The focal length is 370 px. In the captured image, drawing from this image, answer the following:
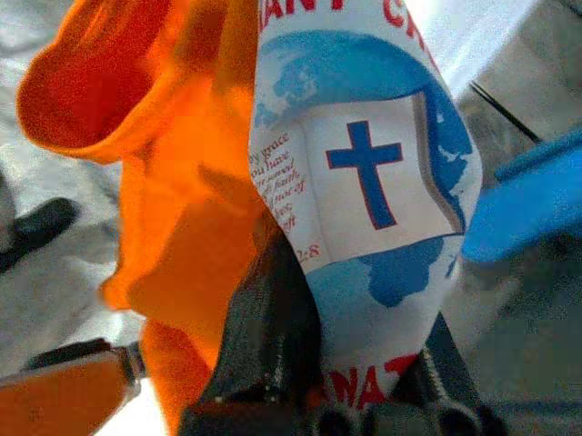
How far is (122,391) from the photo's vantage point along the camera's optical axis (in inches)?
16.51

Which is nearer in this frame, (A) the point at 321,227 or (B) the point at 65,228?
(A) the point at 321,227

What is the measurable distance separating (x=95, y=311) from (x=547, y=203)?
33.47 inches

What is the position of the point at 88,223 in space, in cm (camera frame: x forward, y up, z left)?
(73.2, -1.8, 41.1)

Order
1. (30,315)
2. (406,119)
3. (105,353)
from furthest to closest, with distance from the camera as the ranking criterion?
(30,315), (105,353), (406,119)

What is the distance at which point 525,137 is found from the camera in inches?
41.20

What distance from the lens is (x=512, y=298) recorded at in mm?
884

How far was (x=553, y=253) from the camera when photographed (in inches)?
35.42

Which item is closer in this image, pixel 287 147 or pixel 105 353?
pixel 287 147

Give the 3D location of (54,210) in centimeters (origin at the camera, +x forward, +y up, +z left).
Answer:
(70.1, 0.9, 46.1)

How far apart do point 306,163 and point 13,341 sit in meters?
0.799

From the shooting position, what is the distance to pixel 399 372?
5.8 cm

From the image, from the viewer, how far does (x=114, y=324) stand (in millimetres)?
689

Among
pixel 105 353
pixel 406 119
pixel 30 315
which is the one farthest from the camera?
pixel 30 315

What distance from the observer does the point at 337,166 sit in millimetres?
60

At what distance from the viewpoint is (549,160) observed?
0.597 metres

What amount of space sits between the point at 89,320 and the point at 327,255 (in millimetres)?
755

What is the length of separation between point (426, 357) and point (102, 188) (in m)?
0.820

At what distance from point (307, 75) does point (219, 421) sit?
0.197 feet

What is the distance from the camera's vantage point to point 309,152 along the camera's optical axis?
0.062 meters

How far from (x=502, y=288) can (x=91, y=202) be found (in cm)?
97.1

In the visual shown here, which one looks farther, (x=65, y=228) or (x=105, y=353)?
(x=65, y=228)

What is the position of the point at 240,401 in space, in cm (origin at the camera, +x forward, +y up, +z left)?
(6.6, -3.4, 1.0)
